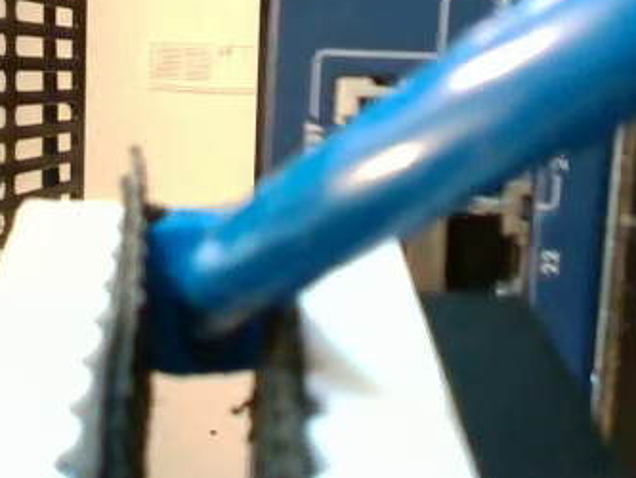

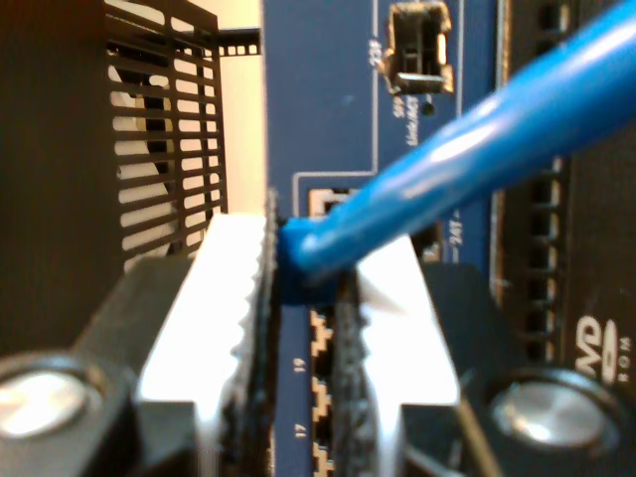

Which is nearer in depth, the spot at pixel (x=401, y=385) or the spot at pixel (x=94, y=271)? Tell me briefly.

The spot at pixel (x=401, y=385) is closest.

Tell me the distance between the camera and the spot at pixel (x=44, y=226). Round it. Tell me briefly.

Depth: 0.30m.

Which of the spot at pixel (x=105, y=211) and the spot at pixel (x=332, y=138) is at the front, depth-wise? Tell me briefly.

The spot at pixel (x=332, y=138) is closer to the camera.

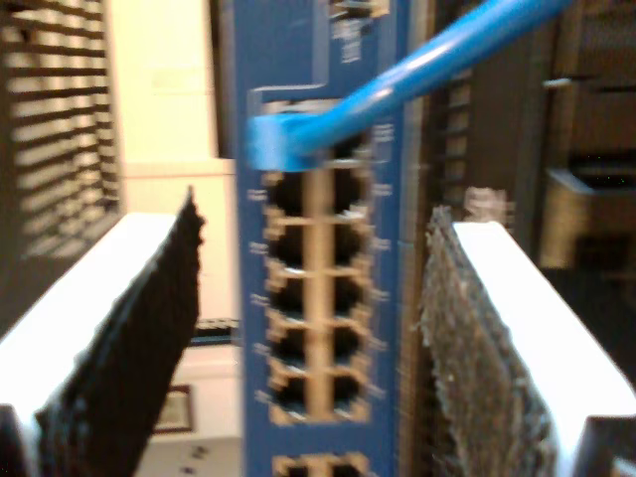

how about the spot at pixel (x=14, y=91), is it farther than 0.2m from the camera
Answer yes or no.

Yes.

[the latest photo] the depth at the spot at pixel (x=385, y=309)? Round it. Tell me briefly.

0.16m, roughly.

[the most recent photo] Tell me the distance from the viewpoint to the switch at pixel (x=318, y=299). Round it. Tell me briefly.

It's roughly 0.16m from the lens.

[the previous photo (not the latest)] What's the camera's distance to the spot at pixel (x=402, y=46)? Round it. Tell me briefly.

Somewhere near 0.11m.

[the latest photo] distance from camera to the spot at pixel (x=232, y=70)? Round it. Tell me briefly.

It's roughly 0.14m from the lens.

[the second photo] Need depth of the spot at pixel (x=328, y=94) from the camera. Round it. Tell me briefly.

Maybe 0.12m.

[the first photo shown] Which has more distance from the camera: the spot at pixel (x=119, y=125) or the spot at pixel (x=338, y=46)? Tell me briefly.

The spot at pixel (x=119, y=125) is further.

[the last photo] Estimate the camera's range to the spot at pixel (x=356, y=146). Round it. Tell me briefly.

Close to 0.15m.

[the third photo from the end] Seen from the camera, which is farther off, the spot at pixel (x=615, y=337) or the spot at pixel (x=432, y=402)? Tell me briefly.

That would be the spot at pixel (x=615, y=337).

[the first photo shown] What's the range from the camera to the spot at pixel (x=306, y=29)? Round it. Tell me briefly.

It's about 0.15m away.

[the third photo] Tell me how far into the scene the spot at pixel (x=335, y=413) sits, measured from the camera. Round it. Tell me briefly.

About 0.17m.

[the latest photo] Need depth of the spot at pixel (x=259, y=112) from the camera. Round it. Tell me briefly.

It's about 0.15m away.

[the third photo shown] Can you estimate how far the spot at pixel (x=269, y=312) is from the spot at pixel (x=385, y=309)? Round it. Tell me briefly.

Estimated: 0.03m.

